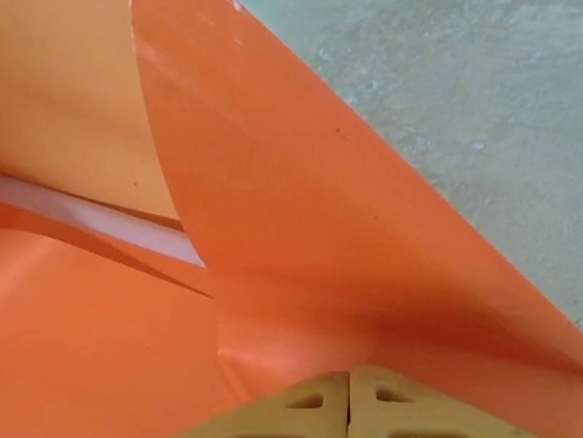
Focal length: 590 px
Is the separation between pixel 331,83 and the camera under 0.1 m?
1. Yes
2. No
2.

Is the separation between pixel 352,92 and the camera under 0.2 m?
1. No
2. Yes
1.

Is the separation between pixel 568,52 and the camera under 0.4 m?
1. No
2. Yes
2.

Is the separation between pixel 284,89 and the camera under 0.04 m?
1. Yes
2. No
2.

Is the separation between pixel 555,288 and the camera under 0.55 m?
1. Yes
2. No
1.

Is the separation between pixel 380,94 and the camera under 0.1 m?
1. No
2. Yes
1.

